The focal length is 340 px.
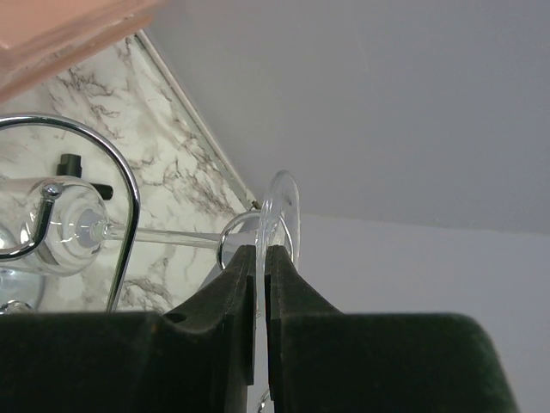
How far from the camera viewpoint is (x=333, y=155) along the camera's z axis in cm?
48.5

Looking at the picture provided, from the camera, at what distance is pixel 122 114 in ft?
1.49

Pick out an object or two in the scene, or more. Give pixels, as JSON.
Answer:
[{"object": "wine glass", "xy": [282, 206]}]

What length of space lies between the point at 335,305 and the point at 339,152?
0.701 ft

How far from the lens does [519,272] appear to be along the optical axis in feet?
1.29

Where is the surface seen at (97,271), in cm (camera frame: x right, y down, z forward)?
(-23.7, 8.3, 44.1)

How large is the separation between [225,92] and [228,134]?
0.09 metres

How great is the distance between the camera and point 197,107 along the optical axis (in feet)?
1.80

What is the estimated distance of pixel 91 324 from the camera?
33 millimetres

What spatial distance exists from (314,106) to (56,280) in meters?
0.38

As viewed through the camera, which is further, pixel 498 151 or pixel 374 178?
pixel 374 178

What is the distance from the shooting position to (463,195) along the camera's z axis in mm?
423

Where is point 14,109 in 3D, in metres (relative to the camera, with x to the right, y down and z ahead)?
(-0.285, -0.107, 0.361)

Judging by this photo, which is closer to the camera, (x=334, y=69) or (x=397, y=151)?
(x=334, y=69)

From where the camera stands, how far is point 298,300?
0.277 ft

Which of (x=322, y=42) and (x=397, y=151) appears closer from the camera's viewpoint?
(x=322, y=42)

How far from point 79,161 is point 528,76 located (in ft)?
1.54

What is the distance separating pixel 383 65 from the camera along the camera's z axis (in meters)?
0.35
